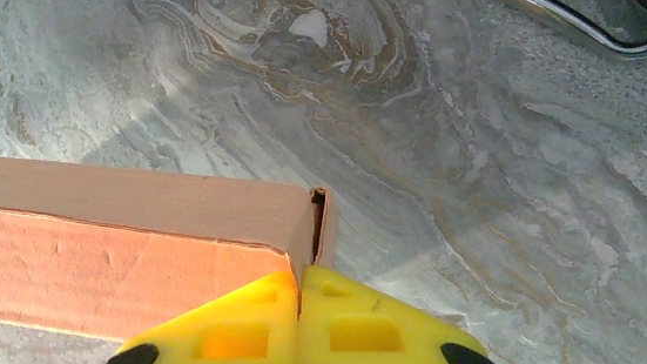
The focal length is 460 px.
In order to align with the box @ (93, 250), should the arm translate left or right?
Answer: left
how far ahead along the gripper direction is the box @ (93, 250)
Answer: 1.1 cm
